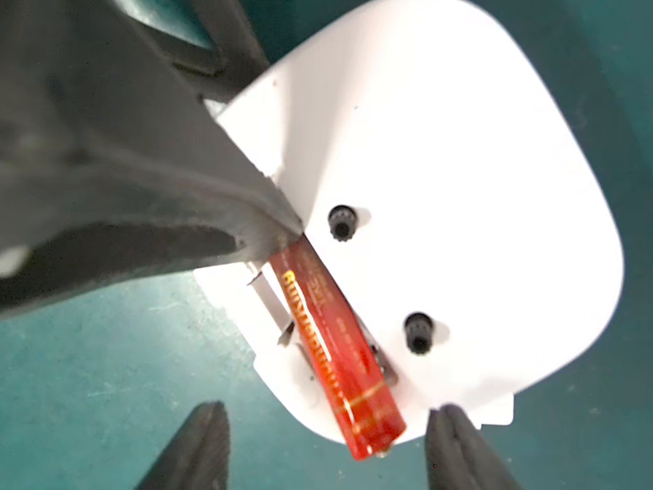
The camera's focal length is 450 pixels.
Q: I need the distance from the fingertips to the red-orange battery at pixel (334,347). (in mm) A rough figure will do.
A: 19 mm.
